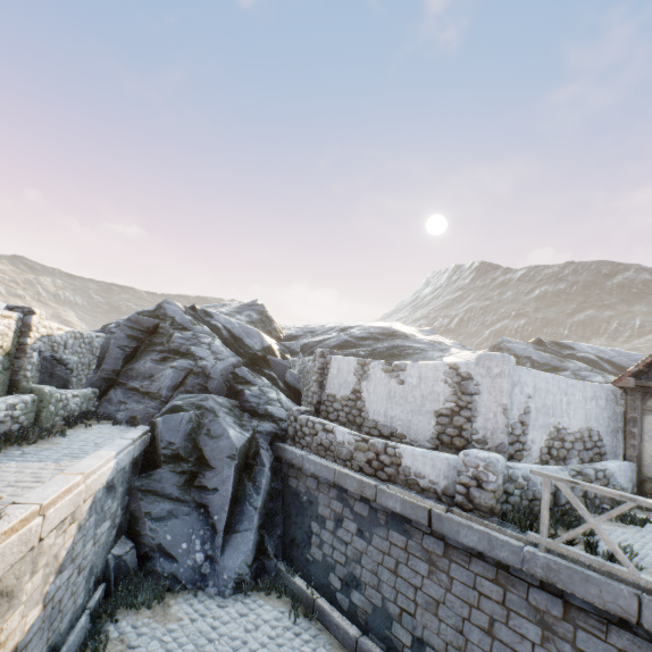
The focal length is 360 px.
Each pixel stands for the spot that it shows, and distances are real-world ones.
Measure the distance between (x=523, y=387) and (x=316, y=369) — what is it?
21.3 feet

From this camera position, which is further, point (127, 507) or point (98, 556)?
point (127, 507)

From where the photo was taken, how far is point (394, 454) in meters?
8.33

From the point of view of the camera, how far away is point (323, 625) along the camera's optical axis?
7975 millimetres

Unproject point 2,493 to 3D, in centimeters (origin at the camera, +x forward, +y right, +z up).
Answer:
(536, -486, -254)

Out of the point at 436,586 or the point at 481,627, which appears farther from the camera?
the point at 436,586

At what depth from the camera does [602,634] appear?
4823 mm

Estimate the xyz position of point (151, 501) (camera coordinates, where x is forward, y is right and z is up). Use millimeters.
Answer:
(9404, -4595, -4661)

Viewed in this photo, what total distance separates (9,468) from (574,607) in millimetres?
9512

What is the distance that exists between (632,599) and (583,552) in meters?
0.67

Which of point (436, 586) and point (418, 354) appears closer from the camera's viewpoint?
point (436, 586)

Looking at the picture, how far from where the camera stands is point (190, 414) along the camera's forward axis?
1075 cm

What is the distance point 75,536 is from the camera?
20.3 ft

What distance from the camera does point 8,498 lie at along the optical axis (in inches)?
206

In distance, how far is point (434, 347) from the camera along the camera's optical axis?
2486 centimetres

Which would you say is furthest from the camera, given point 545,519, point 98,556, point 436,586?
point 98,556

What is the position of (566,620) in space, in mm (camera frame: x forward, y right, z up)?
(5143, 3490, -4302)

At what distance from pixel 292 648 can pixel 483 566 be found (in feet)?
14.2

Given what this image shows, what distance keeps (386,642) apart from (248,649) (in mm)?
2777

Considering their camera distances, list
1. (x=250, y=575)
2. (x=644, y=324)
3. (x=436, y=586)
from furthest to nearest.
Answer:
(x=644, y=324), (x=250, y=575), (x=436, y=586)

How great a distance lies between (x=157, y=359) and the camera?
515 inches

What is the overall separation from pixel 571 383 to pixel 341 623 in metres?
7.77

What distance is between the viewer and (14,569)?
14.3 ft
